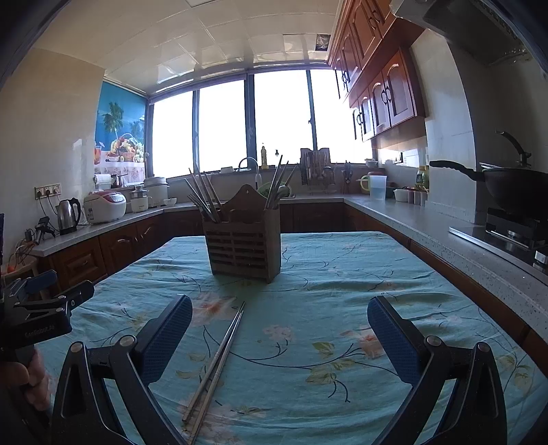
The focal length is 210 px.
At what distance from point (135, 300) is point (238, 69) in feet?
7.974

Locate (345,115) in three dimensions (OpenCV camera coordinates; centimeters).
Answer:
(69.4, -123.2, 185.5)

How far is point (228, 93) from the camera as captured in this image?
1.904m

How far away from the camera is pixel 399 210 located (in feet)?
2.647

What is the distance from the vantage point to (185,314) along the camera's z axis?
0.094 metres

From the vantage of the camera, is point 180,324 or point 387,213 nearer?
point 180,324

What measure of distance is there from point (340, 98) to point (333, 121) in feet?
0.935

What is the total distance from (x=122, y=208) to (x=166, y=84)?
176.9 centimetres

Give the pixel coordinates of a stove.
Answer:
(512, 232)

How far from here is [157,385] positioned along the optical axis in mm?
150

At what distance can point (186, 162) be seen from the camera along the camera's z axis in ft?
6.966

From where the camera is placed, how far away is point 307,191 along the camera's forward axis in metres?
1.784

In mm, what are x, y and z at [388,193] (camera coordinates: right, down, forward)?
(776, -290, 1319)

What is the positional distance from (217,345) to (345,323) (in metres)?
0.166

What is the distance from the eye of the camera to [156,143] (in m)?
2.078

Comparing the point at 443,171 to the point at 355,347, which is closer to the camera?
the point at 355,347

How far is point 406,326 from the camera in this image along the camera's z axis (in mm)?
71

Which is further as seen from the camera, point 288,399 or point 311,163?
point 311,163
